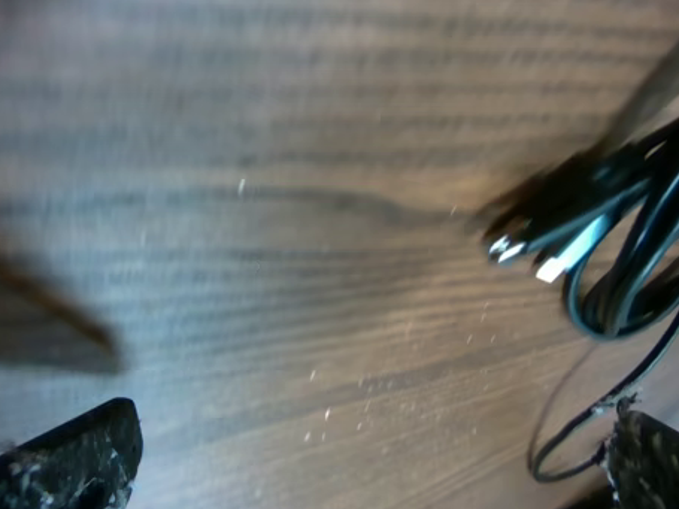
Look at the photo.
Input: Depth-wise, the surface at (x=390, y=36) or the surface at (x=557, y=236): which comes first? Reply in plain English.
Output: The surface at (x=390, y=36) and the surface at (x=557, y=236) differ in depth, and the closer of them is the surface at (x=390, y=36).
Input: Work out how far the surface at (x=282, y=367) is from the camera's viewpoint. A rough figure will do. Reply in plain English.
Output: The depth of the surface at (x=282, y=367) is 13 centimetres.
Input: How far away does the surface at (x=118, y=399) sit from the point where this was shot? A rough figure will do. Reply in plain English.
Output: The photo places the surface at (x=118, y=399) at a depth of 9 centimetres.
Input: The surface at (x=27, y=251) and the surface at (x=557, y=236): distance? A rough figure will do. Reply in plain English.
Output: The straight-line distance between the surface at (x=27, y=251) and the surface at (x=557, y=236) is 12 centimetres.
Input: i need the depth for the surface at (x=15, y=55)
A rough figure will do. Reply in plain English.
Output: Seen from the camera, the surface at (x=15, y=55) lies at a depth of 7 centimetres.
